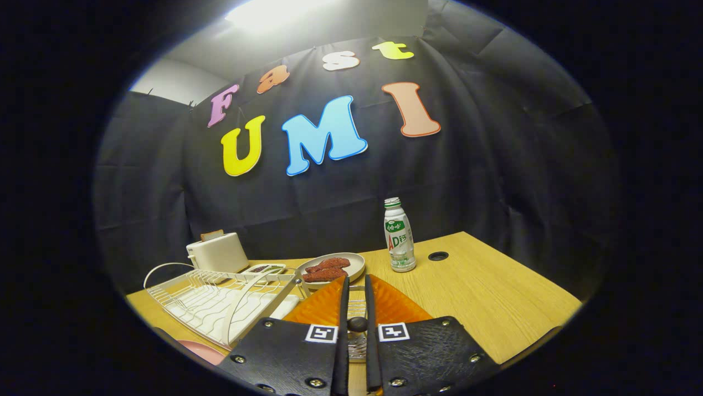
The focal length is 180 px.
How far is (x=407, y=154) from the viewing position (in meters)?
0.589

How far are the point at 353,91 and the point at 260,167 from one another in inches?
21.41

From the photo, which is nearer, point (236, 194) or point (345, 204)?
point (345, 204)

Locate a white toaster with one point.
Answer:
(216, 252)

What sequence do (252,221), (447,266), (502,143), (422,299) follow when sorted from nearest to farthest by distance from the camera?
(422,299)
(447,266)
(502,143)
(252,221)

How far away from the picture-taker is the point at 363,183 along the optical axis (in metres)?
0.621

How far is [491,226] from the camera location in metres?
0.550

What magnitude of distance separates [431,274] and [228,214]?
2.920 feet

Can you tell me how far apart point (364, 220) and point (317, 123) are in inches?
18.47

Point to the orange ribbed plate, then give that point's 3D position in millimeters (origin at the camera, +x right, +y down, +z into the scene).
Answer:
(396,306), at (27, 74, 87)

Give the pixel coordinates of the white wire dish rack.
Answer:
(220, 301)

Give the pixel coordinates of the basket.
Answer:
(357, 345)

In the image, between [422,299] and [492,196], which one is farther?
[492,196]

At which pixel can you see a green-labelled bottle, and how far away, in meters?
(399, 237), 0.378 meters

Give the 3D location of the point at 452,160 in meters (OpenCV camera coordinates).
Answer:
(0.361, -0.160, 0.567)

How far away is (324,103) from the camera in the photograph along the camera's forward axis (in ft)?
2.160

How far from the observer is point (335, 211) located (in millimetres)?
647

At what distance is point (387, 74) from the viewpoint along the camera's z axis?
1.978 ft

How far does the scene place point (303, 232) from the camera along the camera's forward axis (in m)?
0.678

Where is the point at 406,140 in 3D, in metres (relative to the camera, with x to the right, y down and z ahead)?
(0.191, -0.232, 0.586)

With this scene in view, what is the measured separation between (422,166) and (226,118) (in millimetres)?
1093

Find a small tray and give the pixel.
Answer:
(263, 268)

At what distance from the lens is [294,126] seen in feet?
2.261
